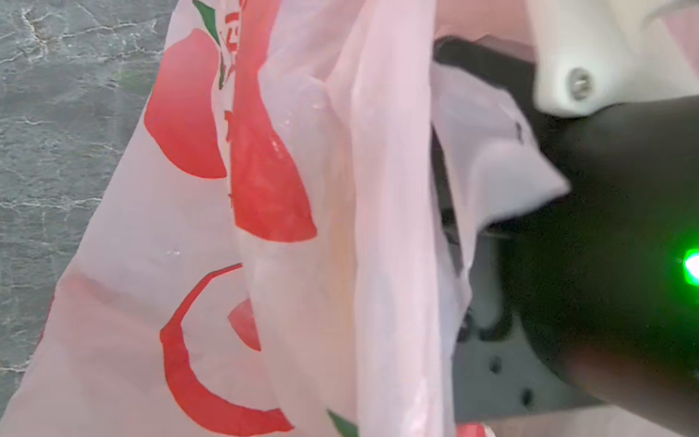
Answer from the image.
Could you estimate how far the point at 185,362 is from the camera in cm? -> 21.1 cm
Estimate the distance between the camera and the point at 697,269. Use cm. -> 6.3 cm
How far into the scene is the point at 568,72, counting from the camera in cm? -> 9.2 cm
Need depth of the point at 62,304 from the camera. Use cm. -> 21.2 cm
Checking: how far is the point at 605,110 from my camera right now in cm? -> 9.1 cm
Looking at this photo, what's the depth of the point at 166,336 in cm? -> 21.2 cm
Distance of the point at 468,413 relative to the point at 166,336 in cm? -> 14.9 cm
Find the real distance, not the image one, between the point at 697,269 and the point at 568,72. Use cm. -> 4.3 cm
